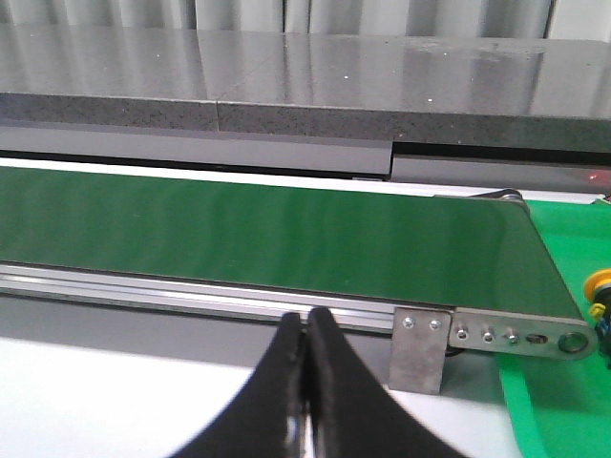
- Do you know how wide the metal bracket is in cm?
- 3.3 cm
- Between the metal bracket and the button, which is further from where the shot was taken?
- the button
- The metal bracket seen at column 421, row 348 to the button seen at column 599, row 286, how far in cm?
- 17.7 cm
